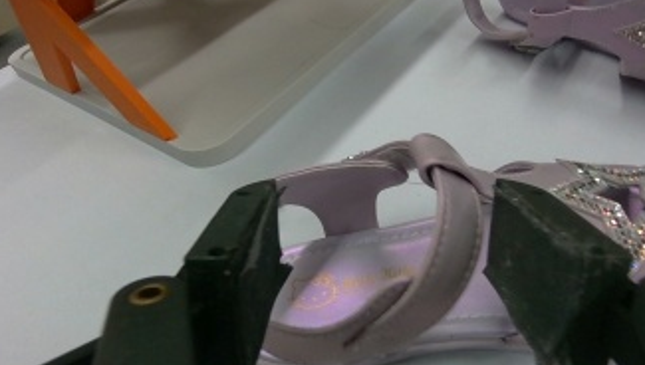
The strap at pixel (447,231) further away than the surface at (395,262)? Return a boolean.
false
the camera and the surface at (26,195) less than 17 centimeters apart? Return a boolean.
false
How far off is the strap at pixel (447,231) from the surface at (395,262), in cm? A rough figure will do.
approximately 7 centimeters
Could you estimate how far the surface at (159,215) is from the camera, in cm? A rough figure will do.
approximately 23 centimeters
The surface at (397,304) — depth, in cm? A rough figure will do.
approximately 9 centimeters
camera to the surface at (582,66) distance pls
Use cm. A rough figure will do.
approximately 25 centimeters
